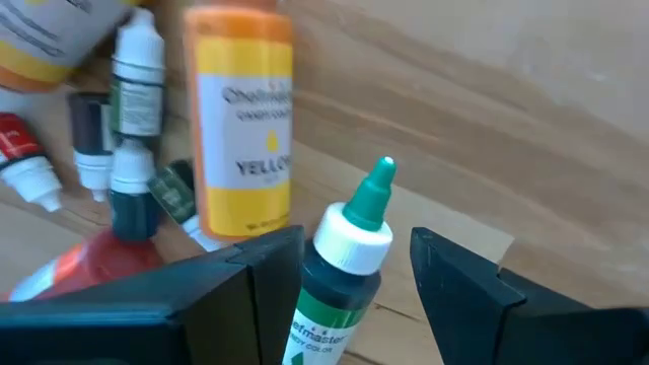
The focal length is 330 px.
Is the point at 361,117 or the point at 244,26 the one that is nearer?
the point at 244,26

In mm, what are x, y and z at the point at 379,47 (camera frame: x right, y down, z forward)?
(17, -48, 117)

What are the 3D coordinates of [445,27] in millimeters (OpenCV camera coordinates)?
(39, -53, 111)

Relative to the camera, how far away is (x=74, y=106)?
0.13 metres

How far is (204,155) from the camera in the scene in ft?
0.36

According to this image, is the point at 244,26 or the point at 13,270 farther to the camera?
the point at 13,270

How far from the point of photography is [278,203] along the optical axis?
0.399ft

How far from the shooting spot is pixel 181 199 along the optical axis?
137 millimetres

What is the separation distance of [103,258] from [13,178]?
55mm

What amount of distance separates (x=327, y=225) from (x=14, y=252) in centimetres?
19.5

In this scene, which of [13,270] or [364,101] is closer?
[364,101]

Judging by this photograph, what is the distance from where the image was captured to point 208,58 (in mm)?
103

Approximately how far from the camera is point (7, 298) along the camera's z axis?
20.0 cm

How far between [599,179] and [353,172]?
8.9cm

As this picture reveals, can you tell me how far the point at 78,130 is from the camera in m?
0.14

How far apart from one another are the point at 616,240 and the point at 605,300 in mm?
27

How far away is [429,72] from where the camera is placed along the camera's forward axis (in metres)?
0.12

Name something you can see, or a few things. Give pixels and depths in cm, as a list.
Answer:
- green bottle (344, 274): 11.7 cm
